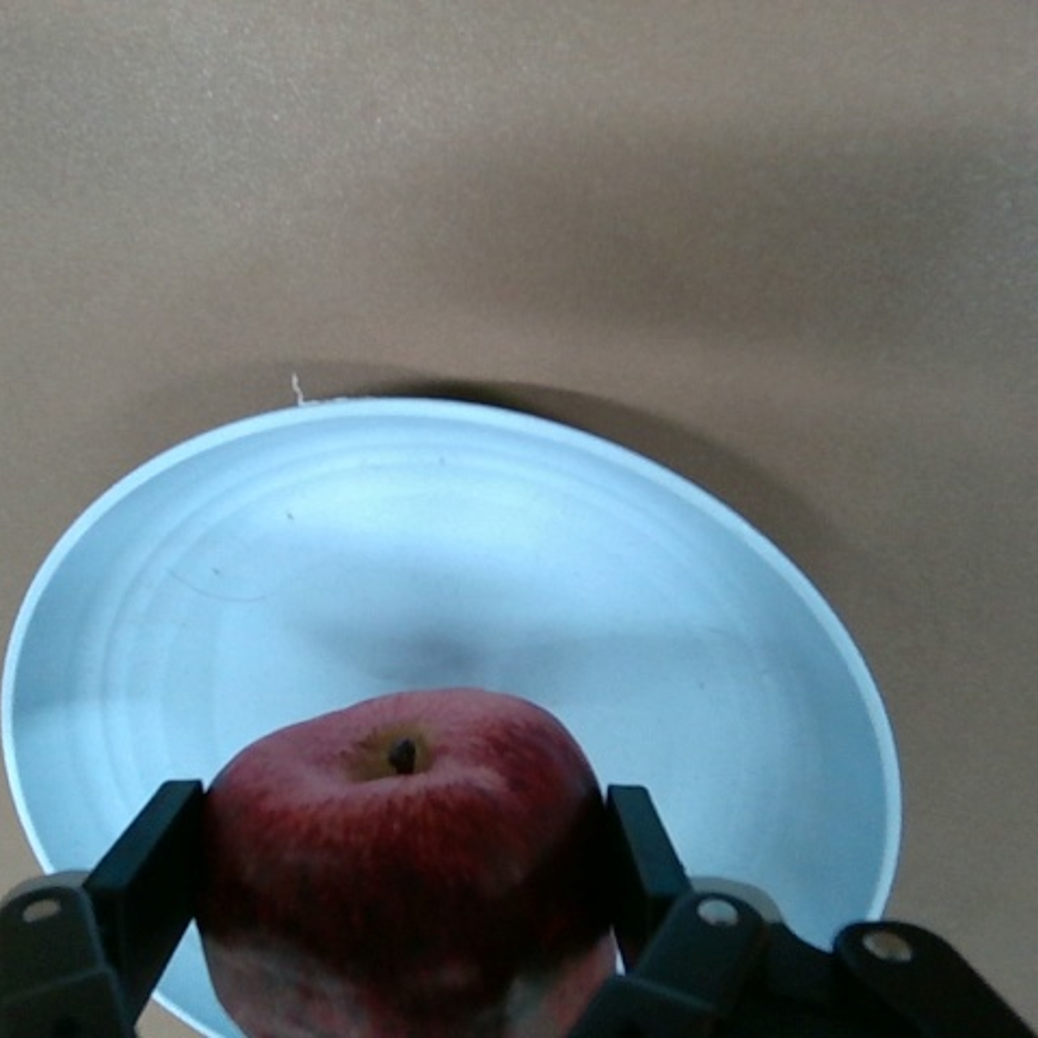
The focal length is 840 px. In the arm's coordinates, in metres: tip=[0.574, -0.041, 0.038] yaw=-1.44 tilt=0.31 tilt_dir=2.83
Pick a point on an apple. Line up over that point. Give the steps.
Apple: pixel (401, 855)
Spot straight below the gripper: (436, 724)
Offset right in the image ≈ 0.006 m, ignoring height (the point only appears left of the landing spot because of the viewpoint)
Offset up in the image ≈ 0.026 m, ignoring height (the point only appears below the landing spot because of the viewpoint)
Image right, in the arm's axes = (cos(yaw), sin(yaw)) = (cos(-1.44), sin(-1.44)) = (0.130, -0.991)
Image up, in the arm's axes = (-sin(yaw), cos(yaw)) = (0.991, 0.130)
Move = offset right · image right + offset up · image up = 0.006 · (0.130, -0.991) + 0.026 · (0.991, 0.130) = (0.027, -0.003) m
Goal = tip + move = (0.574, -0.041) + (0.027, -0.003) = (0.601, -0.044) m
Distance to move = √(0.027² + (-0.003)²) = 0.027 m
Lined up before moving (within 0.02 m)? 0.027 ≥ 0.02, so no
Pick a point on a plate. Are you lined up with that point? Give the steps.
Plate: pixel (450, 576)
Spot straight below the gripper: (436, 724)
Offset right in the image ≈ 0.006 m
Offset up in the image ≈ 0.043 m
Image right, in the arm's axes = (cos(yaw), sin(yaw)) = (cos(-1.44), sin(-1.44)) = (0.130, -0.991)
Image up, in the arm's axes = (-sin(yaw), cos(yaw)) = (0.991, 0.130)
Move = offset right · image right + offset up · image up = 0.006 · (0.130, -0.991) + 0.043 · (0.991, 0.130) = (0.043, 0.000) m
Goal = tip + move = (0.574, -0.041) + (0.043, 0.000) = (0.617, -0.041) m
Distance to move = √(0.043² + 0.000²) = 0.043 m
Lined up (within 0.02 m)? 0.043 ≥ 0.02, so no
